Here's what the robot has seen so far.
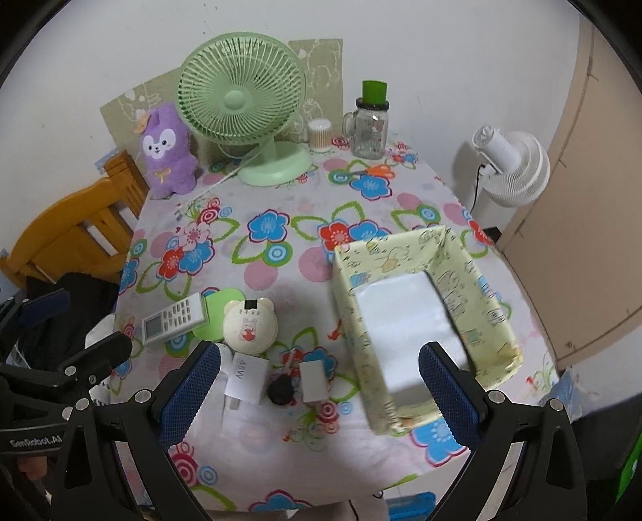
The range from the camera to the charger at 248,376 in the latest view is 26.3 centimetres.
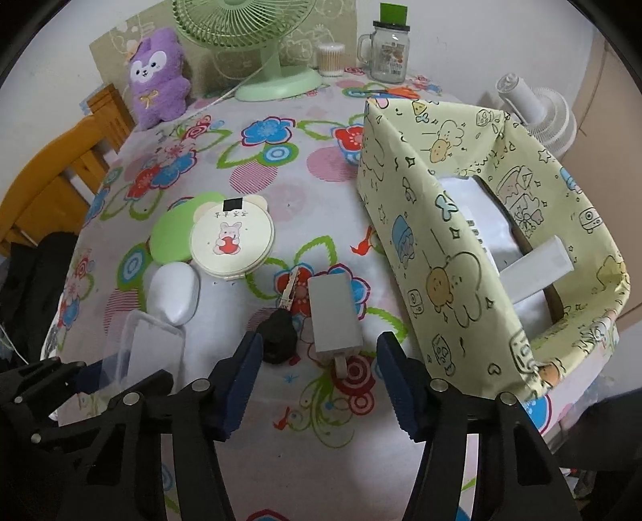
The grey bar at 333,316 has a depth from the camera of 13.7 centimetres.
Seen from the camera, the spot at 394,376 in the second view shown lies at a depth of 8.8 centimetres.
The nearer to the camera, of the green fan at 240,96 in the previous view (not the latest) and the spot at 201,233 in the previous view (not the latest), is the green fan at 240,96 in the previous view (not the latest).
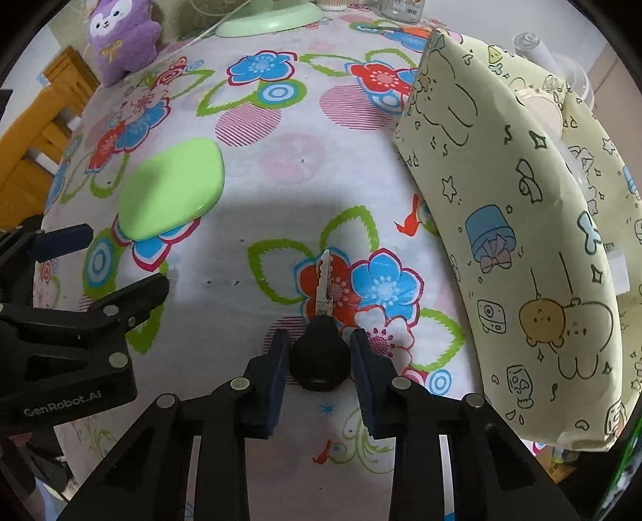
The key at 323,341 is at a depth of 11.9 centimetres.
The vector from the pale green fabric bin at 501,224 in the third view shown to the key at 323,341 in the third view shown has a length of 9.7 centimetres.
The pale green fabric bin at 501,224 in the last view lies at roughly 7.8 centimetres from the camera.
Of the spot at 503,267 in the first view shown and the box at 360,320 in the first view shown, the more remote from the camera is the spot at 503,267 in the first view shown.
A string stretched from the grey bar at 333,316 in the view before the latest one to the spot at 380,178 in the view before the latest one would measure 9.5 centimetres.
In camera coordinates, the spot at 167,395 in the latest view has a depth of 6.2 centimetres.
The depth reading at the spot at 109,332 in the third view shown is 6.8 centimetres.
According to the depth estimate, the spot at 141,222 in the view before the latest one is 23.1 centimetres from the camera.
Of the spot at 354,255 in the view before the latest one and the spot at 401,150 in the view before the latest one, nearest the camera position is the spot at 401,150 in the view before the latest one.
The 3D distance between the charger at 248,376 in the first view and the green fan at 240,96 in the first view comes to 38.6 centimetres.
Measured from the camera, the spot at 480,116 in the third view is 6.5 centimetres away.
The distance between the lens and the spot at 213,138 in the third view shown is 15.9 centimetres.
